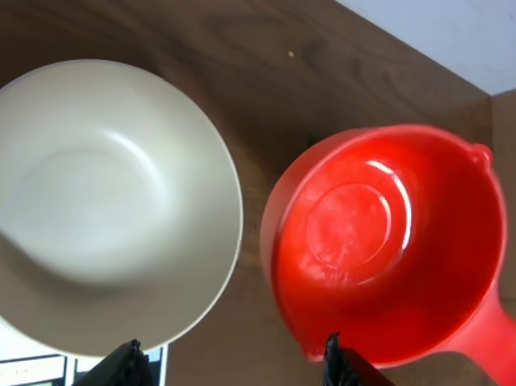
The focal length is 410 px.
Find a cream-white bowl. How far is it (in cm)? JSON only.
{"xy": [94, 205], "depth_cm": 28.2}
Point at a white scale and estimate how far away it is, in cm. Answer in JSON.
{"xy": [3, 375], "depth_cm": 25.8}
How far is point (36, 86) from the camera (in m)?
0.21
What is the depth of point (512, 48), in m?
0.65
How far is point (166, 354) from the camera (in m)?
0.33
